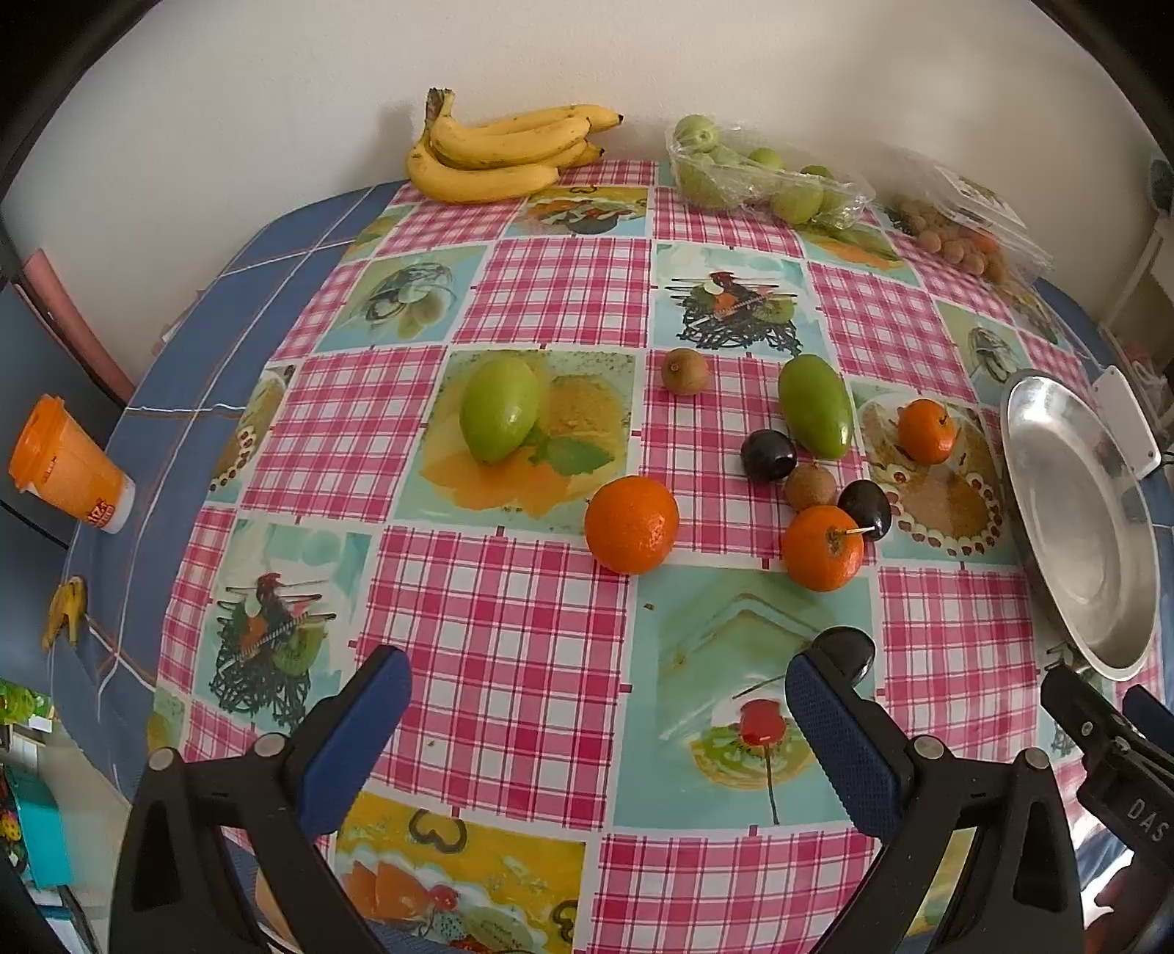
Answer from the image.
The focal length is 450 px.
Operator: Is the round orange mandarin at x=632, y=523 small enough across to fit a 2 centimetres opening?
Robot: No
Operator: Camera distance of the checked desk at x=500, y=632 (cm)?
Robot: ~18.3 centimetres
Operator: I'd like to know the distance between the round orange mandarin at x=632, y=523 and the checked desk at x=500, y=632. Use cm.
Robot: ~7.3 centimetres
